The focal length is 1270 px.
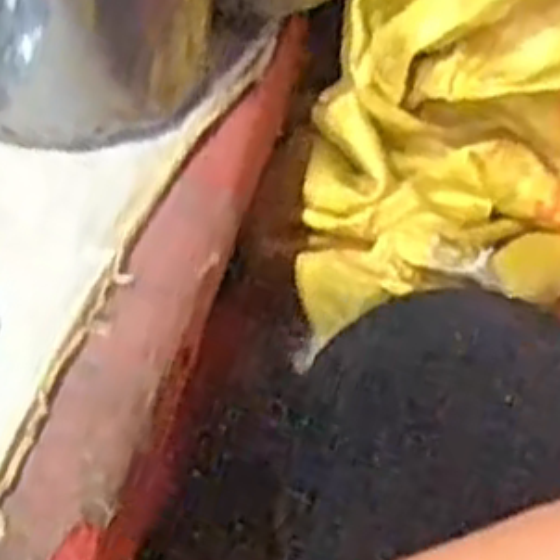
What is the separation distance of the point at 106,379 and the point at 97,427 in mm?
23

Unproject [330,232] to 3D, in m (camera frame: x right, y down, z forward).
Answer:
(0.025, -0.023, 0.635)

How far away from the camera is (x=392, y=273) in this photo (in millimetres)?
575

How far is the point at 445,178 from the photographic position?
2.195ft

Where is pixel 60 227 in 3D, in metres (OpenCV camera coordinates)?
(-0.089, -0.022, 0.510)

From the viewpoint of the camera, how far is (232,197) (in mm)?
528

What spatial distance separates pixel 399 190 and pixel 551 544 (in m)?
0.337

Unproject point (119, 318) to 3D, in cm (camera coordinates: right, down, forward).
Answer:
(-6.0, 1.4, 47.0)

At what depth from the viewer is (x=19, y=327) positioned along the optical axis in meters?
0.461

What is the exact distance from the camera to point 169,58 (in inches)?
22.00

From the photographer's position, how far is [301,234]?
639 mm

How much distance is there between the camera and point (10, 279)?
48.1cm

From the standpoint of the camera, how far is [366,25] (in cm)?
66.8

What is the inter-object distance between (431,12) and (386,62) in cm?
3.8

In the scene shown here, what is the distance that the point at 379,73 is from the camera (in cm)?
67.1
